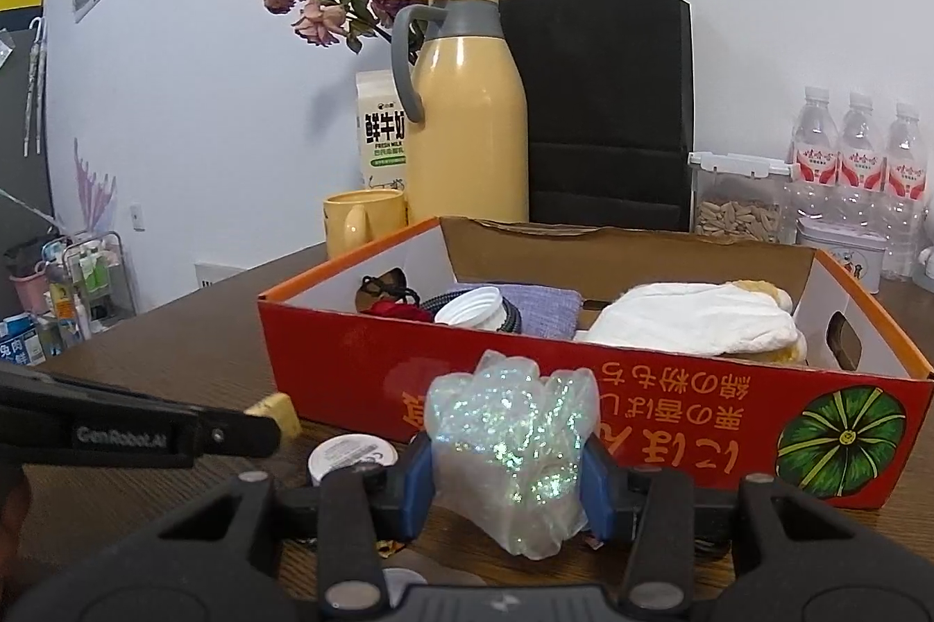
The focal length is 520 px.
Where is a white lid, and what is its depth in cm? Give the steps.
Position in the image: (470, 308)
Opposite edges: (445, 304), (505, 310)
Span in pixels = √((505 − 445)² + (310 − 304)²) = 60 px
Real span ≈ 3.7 cm
Distance from the camera = focal length × real span / span in pixels = 520 × 3.7 / 60 = 32.1 cm
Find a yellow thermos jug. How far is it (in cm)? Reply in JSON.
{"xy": [467, 127], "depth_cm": 50.1}
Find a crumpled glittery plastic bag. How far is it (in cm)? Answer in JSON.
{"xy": [516, 446], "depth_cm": 13.1}
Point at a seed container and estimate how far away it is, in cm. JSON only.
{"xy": [738, 200], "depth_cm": 51.2}
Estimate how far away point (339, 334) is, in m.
0.23
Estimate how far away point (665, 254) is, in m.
0.40
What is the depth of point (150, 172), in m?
1.22
